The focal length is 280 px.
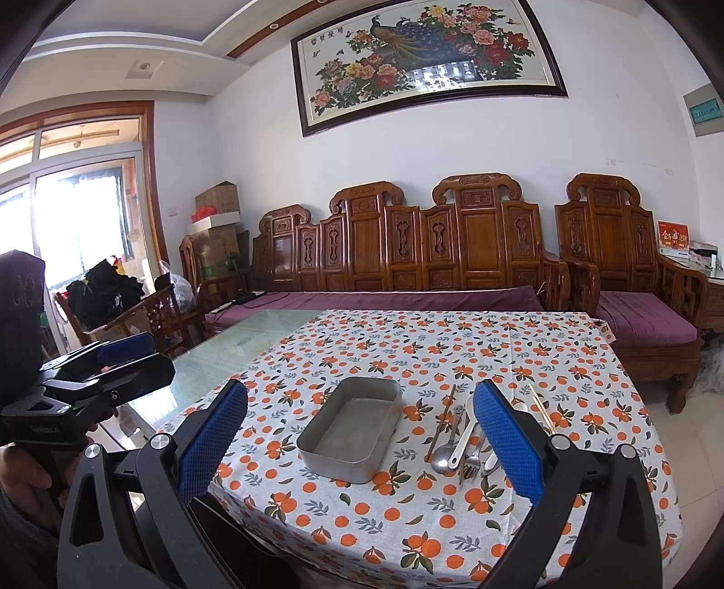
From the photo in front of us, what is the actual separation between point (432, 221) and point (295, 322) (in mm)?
993

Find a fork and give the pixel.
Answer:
[472,459]

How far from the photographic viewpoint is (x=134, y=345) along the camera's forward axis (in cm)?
18.1

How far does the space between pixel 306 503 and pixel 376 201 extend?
1.64 metres

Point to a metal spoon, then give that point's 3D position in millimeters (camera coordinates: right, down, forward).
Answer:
(445, 458), at (129, 231, 365)

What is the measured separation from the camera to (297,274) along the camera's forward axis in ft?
6.65

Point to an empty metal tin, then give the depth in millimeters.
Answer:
(353, 428), 470 millimeters

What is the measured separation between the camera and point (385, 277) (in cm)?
169.9

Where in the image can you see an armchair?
(634,281)

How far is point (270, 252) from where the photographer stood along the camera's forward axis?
2.15m

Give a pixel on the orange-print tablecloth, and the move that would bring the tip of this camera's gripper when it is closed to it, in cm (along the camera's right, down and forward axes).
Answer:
(452, 344), offset (24.5, 6.6, 58.6)

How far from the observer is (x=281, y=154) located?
1.91 m

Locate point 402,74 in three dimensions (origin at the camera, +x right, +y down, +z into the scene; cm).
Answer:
(26.2, -146.7, 130.6)

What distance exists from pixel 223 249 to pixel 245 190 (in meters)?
0.58

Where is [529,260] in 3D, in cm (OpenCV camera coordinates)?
(91.0, -24.3, 129.7)

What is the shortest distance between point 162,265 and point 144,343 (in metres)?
2.32

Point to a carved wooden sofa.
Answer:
(407, 253)

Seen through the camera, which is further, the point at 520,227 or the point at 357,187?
the point at 357,187

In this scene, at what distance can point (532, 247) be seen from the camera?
1.28 metres

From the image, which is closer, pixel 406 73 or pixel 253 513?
pixel 253 513

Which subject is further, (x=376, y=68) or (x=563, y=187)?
(x=376, y=68)

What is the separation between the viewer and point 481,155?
1331mm

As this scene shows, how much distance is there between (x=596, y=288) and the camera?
72.1 centimetres
